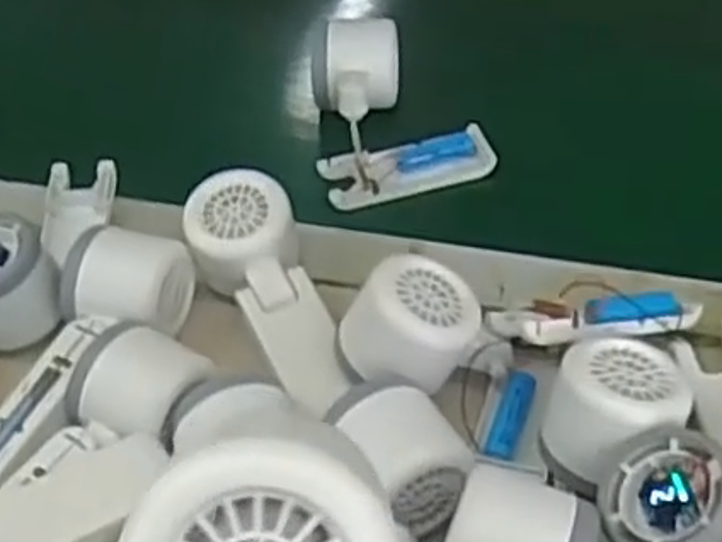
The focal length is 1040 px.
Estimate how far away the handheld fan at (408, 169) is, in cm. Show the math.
Endpoints: (382, 17), (382, 204)
Physical size: about 11.6 cm
Apparent size = 204 - 17 = 187 px
Distance from the camera = focal length * physical size / apparent size = 1040 * 11.6 / 187 = 64.5 cm
